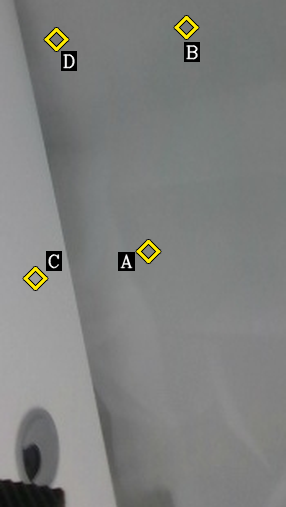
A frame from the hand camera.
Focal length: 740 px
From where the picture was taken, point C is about 59.3 cm away.
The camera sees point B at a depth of 57.1 cm.
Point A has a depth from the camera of 64.4 cm.
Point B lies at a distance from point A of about 19.4 cm.
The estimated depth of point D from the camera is 61.0 cm.
